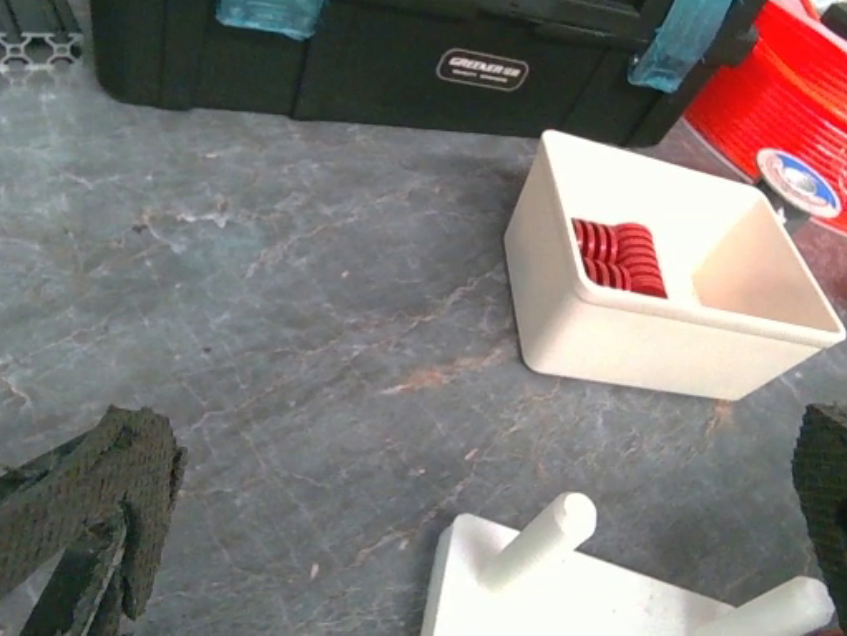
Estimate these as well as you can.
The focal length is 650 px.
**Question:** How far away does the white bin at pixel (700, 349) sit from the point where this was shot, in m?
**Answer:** 0.306 metres

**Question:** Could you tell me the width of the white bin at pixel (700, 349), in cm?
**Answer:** 17.5 centimetres

